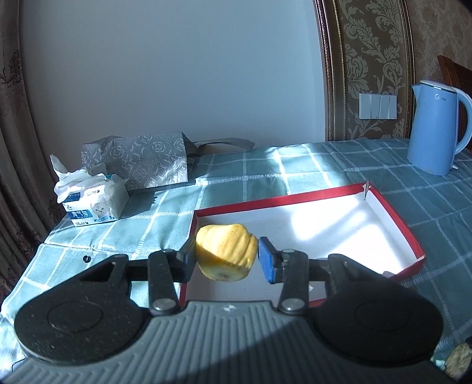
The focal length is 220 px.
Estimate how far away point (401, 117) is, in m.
0.60
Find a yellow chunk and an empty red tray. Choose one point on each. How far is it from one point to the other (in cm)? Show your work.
Yellow chunk: at (226, 251), depth ≈ 12.7 cm
Empty red tray: at (392, 221), depth ≈ 26.6 cm
Gap across the image ≈ 25.4 cm
Depth gap = 26.6 − 12.7 = 13.9 cm
Distance = √(gap across the image² + depth gap²) = √(25.4² + 13.9²) = 29.0 cm
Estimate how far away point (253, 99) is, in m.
0.69
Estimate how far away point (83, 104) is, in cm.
70.1
